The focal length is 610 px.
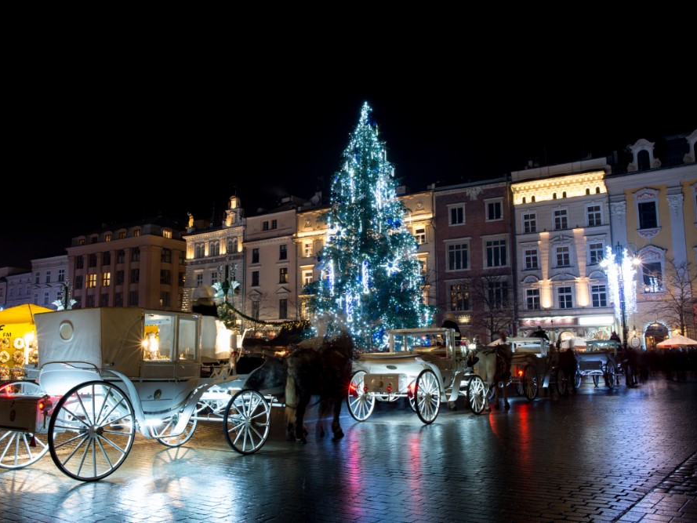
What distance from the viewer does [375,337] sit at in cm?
3010

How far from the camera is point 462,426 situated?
12.9 metres

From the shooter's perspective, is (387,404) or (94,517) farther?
(387,404)

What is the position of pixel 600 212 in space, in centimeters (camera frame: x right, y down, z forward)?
(1767, -347, 4320)

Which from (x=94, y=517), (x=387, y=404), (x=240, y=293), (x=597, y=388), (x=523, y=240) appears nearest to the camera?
(x=94, y=517)

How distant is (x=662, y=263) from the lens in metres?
40.8

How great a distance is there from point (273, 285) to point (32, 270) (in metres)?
40.6

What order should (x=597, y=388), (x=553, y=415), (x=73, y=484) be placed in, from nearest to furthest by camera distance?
(x=73, y=484) < (x=553, y=415) < (x=597, y=388)

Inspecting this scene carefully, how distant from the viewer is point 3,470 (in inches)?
326

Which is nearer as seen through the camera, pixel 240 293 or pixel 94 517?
pixel 94 517

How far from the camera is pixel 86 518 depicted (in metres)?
5.89

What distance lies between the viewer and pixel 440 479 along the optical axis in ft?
24.8

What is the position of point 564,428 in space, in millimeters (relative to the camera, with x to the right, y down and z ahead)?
(4323, 3338, 12282)

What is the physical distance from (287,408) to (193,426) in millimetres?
1697

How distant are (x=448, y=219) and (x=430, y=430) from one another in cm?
3779

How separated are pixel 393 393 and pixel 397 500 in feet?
23.2

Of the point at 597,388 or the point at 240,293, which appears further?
the point at 240,293

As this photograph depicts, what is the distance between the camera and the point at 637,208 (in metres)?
42.2

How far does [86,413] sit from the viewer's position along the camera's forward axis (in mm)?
7689

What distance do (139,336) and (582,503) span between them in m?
6.10

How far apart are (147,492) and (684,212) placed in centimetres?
4214

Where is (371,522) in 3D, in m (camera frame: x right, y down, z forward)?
(0.21, 2.44, 5.72)

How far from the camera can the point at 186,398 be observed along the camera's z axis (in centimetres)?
937
